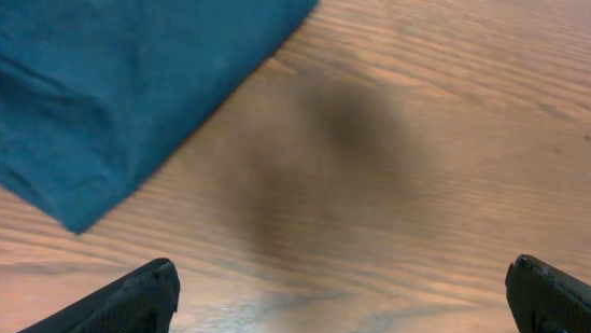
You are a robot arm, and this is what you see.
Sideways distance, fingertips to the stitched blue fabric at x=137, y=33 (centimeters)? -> 16.3 cm left
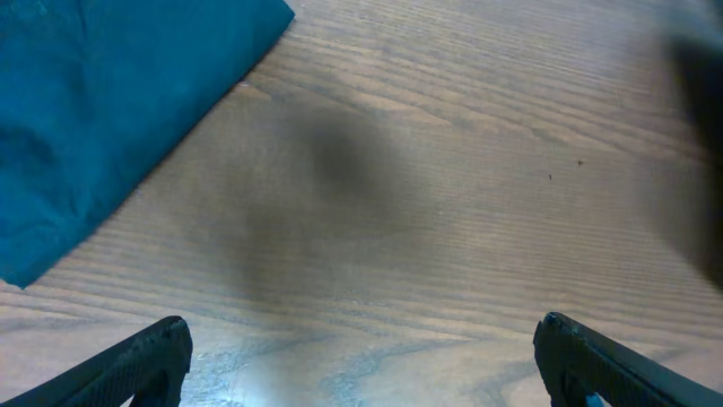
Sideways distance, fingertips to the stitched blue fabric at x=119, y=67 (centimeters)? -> 16.7 cm left
